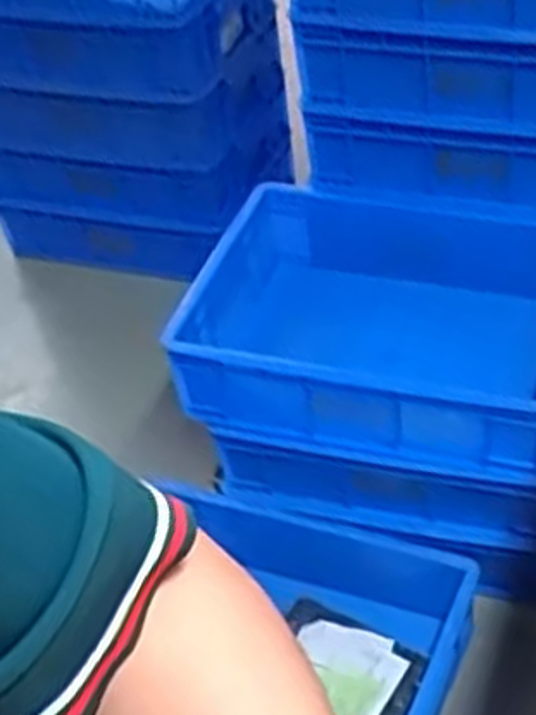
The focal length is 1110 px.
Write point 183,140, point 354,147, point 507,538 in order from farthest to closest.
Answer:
point 183,140 → point 354,147 → point 507,538

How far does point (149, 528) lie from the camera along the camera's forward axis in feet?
1.021

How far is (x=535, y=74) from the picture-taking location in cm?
113.7

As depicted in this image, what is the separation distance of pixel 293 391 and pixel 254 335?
0.079 metres

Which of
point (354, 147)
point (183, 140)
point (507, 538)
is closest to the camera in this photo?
point (507, 538)

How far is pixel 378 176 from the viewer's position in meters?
1.269

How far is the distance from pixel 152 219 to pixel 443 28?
0.644 m

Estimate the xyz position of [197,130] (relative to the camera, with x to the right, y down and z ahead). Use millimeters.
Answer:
(-90, -302, 1544)

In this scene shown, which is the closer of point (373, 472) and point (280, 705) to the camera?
point (280, 705)

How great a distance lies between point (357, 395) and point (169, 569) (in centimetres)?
78.6

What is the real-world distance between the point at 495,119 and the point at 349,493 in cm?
42.9

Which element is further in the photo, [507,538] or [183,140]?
[183,140]

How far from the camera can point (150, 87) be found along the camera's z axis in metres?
1.519

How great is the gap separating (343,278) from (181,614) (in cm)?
104.1

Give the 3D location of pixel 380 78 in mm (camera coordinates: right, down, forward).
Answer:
(121, -294, 1201)

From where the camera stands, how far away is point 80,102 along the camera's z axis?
156.8 cm

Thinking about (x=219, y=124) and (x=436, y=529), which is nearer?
(x=436, y=529)

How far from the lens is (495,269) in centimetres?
126.6

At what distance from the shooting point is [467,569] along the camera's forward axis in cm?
113.7

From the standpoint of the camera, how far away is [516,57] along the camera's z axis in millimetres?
1133

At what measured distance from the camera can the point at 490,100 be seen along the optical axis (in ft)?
3.867

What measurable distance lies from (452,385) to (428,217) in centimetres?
29.3

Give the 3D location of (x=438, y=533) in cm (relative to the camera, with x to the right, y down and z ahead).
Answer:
(18.4, 19.0, 117.1)
